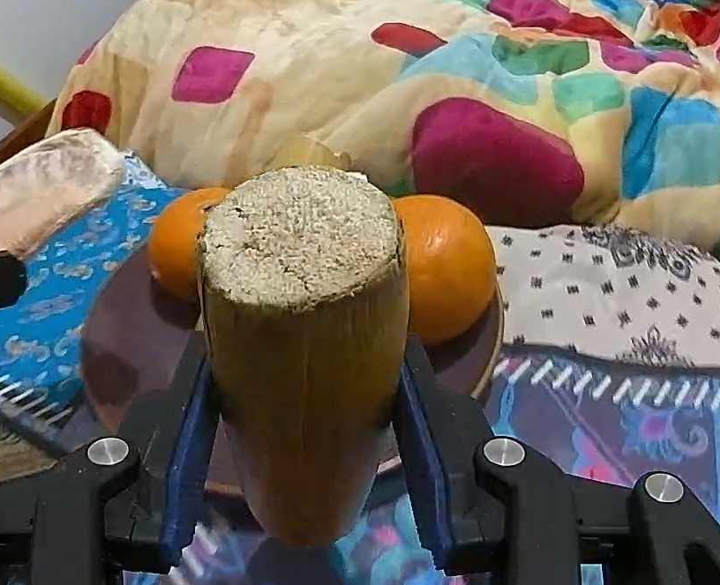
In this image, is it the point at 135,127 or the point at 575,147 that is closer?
the point at 575,147

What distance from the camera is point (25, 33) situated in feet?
3.790

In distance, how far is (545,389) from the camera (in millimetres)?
229

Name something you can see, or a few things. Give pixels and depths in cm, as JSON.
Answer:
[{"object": "dark plate", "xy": [131, 339], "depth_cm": 24.9}]

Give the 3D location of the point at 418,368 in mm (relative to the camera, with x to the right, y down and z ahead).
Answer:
(11, 15, 104)

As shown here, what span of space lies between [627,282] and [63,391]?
28.9 cm

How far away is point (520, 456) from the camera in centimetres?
7.8

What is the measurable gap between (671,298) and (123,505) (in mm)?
270

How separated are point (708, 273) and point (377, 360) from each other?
0.867 ft

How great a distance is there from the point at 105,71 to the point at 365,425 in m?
0.709

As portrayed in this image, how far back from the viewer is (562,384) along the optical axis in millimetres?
231

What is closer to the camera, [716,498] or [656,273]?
[716,498]

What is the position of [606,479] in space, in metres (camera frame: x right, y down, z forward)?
(0.100, 0.078, 0.196)

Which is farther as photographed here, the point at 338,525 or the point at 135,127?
the point at 135,127

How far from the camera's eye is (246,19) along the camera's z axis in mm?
619

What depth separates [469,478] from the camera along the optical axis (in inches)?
3.02

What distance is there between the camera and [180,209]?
0.255m

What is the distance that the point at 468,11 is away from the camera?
2.329 ft
